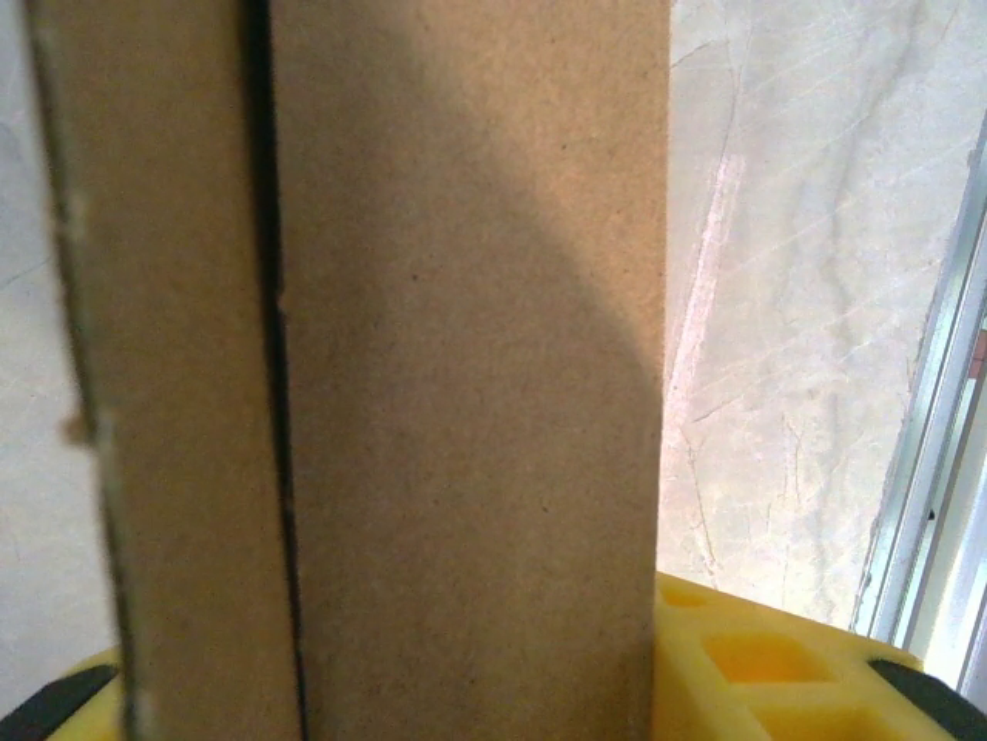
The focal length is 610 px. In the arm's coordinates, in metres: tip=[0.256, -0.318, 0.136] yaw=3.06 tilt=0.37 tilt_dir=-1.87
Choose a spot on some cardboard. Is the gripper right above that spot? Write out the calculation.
Cardboard: pixel (463, 355)
Going straight down, the gripper lands at: (489, 601)
Error right in the picture ~ -0.005 m
Error up in the picture ~ 0.040 m
Picture right, in the arm's axes = (cos(yaw), sin(yaw)) = (cos(3.06), sin(3.06)) = (-0.997, 0.082)
Picture up, in the arm's axes = (-sin(yaw), cos(yaw)) = (-0.082, -0.997)
Move = error right * picture right + error up * picture up = -0.005 * (-0.997, 0.082) + 0.040 * (-0.082, -0.997) = (0.002, -0.040) m
New position = tip + move = (0.256, -0.318) + (0.002, -0.040) = (0.258, -0.358) m
Distance to move = sqrt(0.002**2 + (-0.040)**2) = 0.040 m
Lined up (within 0.02 m)? 0.040 >= 0.02, so no
